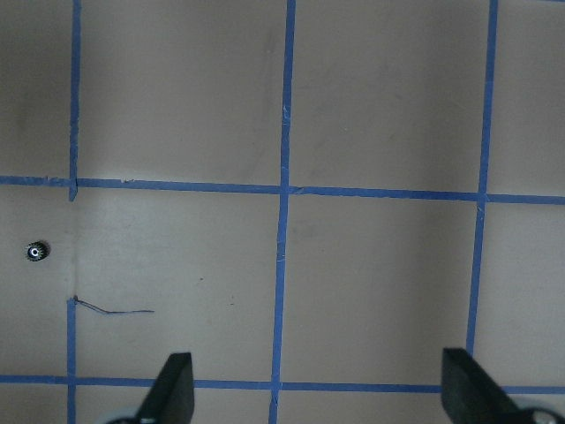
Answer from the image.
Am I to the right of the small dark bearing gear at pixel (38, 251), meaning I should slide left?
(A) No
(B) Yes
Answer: B
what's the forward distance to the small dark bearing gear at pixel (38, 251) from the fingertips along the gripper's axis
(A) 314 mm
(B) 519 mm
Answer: A
